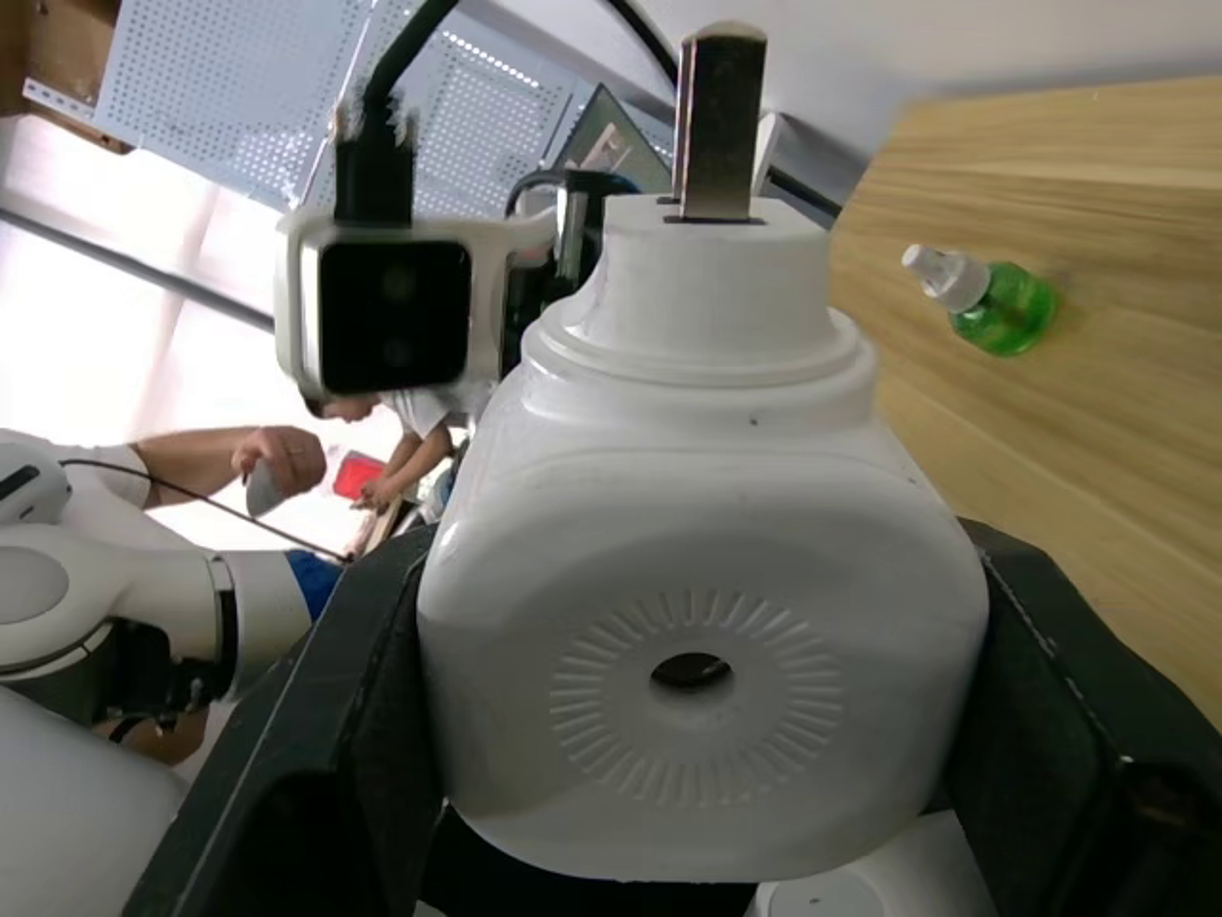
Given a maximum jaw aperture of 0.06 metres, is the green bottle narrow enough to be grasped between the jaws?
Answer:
Yes.
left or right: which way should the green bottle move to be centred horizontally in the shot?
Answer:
Left.
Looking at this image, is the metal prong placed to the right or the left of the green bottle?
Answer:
Left.
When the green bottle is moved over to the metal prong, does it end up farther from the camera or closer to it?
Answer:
Closer.
